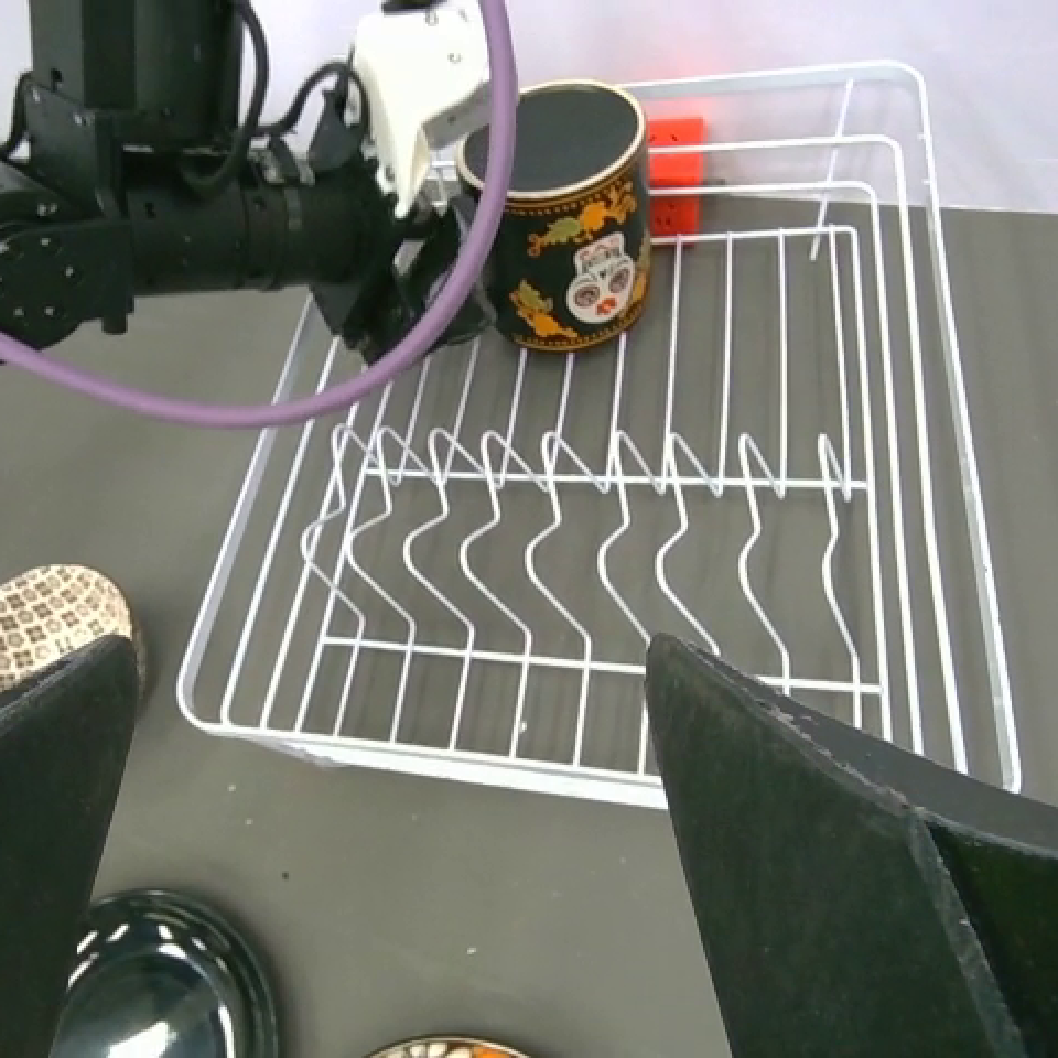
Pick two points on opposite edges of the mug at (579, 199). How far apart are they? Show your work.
Real size ≈ 14.3 cm
Endpoints: (555, 348), (599, 85)
Size in the image = √((599 - 555)² + (348 - 85)²) = 267 px
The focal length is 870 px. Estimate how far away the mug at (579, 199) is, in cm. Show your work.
Distance from the camera = focal length · real size / size in the image = 870 · 14.3 / 267 = 46.6 cm
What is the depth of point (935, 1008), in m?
0.069
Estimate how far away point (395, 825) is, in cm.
42.5
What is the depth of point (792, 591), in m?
0.437
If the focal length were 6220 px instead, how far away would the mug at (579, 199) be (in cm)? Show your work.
Distance from the camera = focal length · real size / size in the image = 6220 · 14.3 / 267 = 333.1 cm
